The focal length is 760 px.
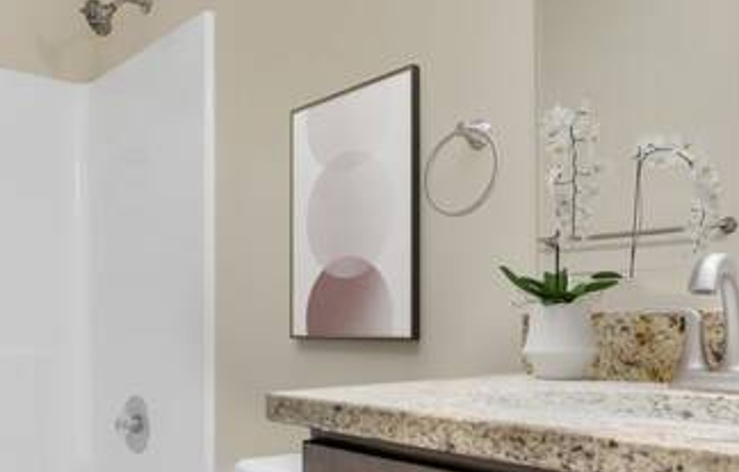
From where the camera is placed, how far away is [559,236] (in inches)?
50.9

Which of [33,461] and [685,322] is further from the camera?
[33,461]

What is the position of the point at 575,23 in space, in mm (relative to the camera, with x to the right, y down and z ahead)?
(315, -328, 1320)

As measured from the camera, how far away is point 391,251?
1536 millimetres

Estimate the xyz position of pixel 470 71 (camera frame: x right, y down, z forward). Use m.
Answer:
(0.17, -0.29, 1.45)

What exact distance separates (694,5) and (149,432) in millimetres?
1690

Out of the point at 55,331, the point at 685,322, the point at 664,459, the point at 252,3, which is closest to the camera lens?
the point at 664,459

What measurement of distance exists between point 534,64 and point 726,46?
0.99ft

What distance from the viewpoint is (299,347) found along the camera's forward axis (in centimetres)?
174

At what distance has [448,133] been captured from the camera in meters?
1.47

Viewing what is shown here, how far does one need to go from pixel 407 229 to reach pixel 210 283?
712 mm

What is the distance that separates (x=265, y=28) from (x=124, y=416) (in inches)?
47.2

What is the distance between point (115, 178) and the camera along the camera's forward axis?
2397 millimetres

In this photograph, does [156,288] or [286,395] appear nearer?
[286,395]

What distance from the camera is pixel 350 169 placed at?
5.37 feet

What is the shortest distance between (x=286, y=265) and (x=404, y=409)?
3.66 ft

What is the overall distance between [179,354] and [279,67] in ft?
2.68

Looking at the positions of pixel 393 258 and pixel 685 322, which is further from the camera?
pixel 393 258

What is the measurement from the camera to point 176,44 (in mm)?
2175

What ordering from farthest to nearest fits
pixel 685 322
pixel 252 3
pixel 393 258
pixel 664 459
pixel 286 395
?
pixel 252 3, pixel 393 258, pixel 685 322, pixel 286 395, pixel 664 459

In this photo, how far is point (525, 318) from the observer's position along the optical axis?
132cm

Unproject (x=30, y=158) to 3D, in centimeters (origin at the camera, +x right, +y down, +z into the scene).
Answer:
(-112, -26, 242)

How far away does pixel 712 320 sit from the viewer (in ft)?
3.68
